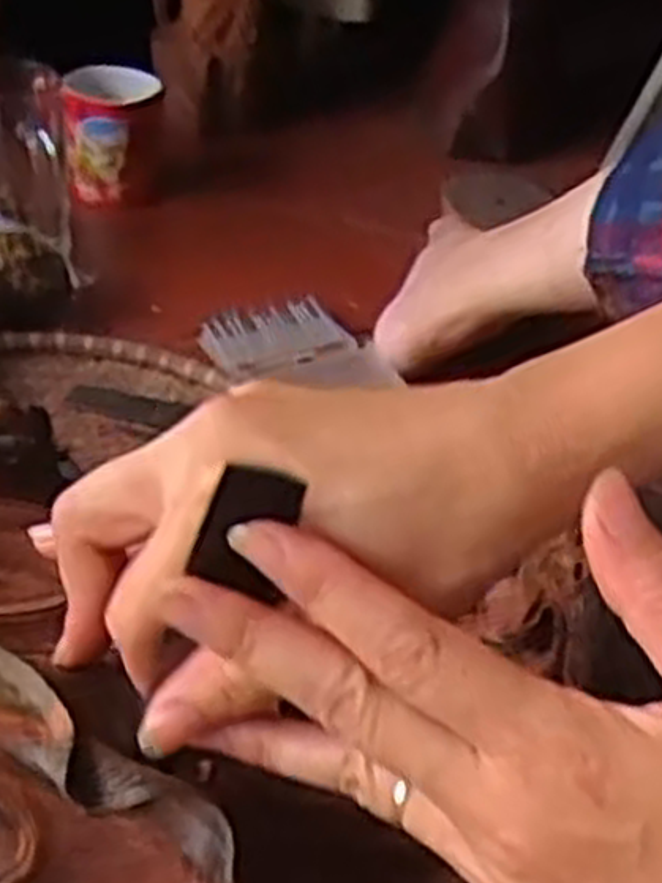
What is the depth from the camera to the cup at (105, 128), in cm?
97.9
